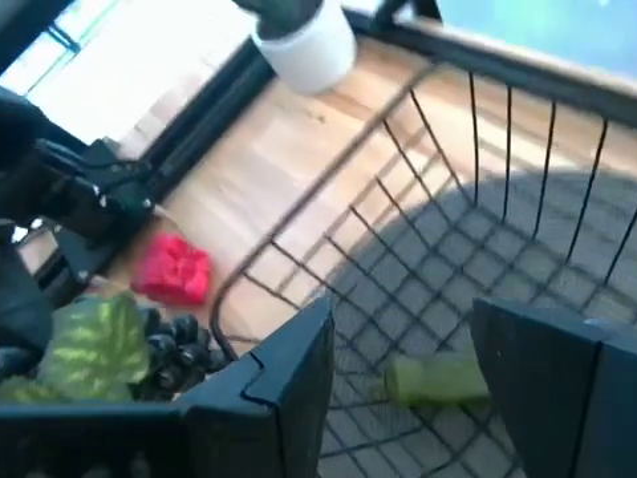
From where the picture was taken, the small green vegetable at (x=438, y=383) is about 0.272 meters away.
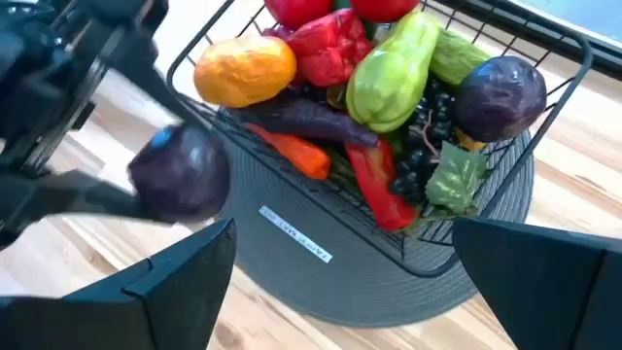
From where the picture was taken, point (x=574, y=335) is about 0.064 meters away.
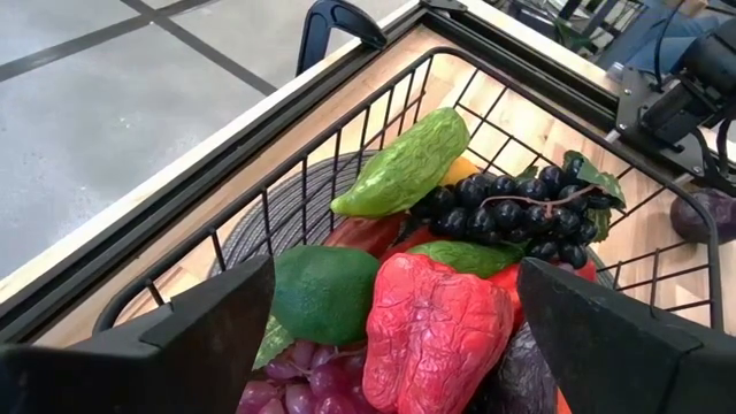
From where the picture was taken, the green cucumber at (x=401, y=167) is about 0.234 meters away.
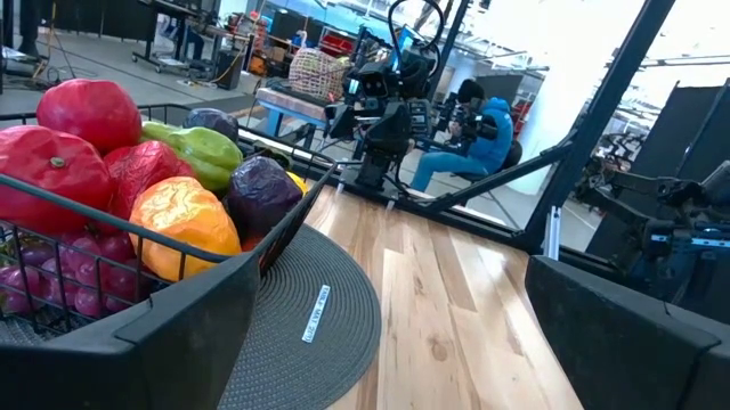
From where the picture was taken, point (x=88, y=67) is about 3.795 meters away.
